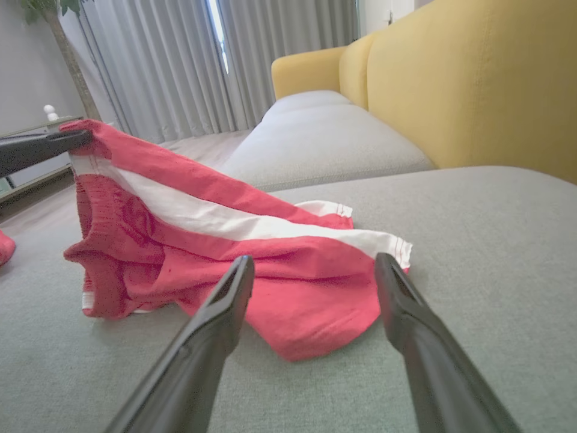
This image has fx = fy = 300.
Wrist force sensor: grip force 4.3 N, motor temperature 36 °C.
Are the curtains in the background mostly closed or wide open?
The curtains are mostly closed, with a narrow gap letting in light.

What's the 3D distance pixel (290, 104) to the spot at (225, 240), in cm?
They're about 186.5 centimetres apart.

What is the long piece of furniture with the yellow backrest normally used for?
Sitting or lounging on

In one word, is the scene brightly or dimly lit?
Brightly

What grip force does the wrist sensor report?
4.3 N

